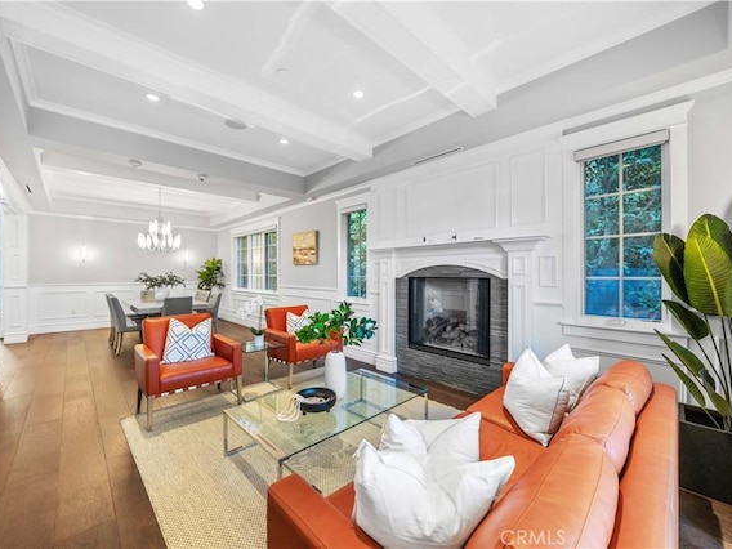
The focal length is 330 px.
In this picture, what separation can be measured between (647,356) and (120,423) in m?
4.20

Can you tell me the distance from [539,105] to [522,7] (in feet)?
2.72

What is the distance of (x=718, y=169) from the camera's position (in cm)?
228

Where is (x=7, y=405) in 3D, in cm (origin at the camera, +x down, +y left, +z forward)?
(122, 336, 295)

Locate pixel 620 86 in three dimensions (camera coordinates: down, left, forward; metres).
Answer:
(-1.29, -1.74, 2.32)

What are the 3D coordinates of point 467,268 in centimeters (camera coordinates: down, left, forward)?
(-6, -106, 352)

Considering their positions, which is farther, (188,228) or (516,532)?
(188,228)

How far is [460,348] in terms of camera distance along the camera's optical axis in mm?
3634

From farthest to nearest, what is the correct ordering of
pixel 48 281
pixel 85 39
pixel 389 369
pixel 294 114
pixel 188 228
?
pixel 188 228 → pixel 48 281 → pixel 389 369 → pixel 294 114 → pixel 85 39

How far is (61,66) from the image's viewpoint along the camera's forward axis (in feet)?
7.77

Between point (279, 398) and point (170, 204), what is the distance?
6.70 metres

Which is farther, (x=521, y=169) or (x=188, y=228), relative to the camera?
(x=188, y=228)

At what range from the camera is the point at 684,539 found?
5.35ft

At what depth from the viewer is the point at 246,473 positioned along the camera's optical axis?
81.2 inches

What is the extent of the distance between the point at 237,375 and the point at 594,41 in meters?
3.80

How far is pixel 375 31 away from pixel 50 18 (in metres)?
1.91

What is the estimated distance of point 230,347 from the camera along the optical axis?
9.92ft

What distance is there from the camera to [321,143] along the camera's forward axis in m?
3.42

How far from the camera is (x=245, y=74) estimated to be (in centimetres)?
254

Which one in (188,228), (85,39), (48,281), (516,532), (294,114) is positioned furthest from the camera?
(188,228)

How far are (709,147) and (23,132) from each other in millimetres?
5342

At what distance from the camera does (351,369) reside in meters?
4.28

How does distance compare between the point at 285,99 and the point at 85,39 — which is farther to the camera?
the point at 285,99
